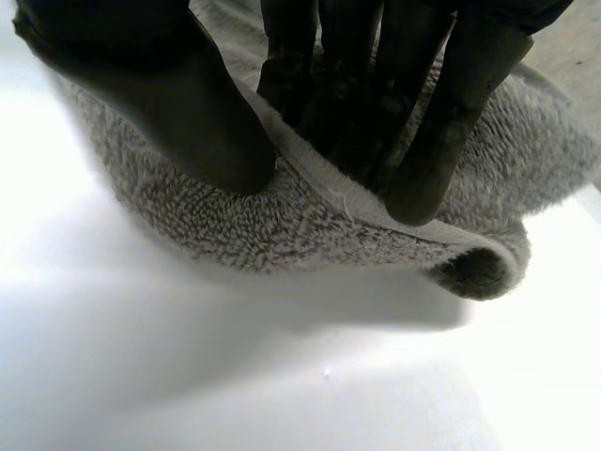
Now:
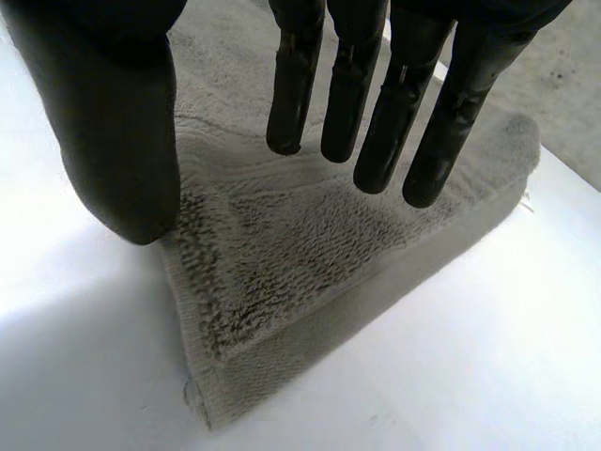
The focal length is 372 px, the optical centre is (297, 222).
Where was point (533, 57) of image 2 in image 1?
out of view
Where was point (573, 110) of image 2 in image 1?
out of view
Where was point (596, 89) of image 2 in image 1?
out of view
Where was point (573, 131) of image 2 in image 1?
out of view
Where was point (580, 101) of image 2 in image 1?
out of view
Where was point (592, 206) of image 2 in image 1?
out of view
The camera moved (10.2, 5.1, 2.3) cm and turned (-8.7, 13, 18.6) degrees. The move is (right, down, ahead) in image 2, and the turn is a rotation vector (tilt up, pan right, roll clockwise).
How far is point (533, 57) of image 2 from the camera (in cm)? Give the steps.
Same point in image 1: out of view, so can't triangulate
Depth ≈ 51.5 cm
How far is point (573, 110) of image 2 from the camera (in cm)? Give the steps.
Same point in image 1: out of view, so can't triangulate
Depth ≈ 50.4 cm
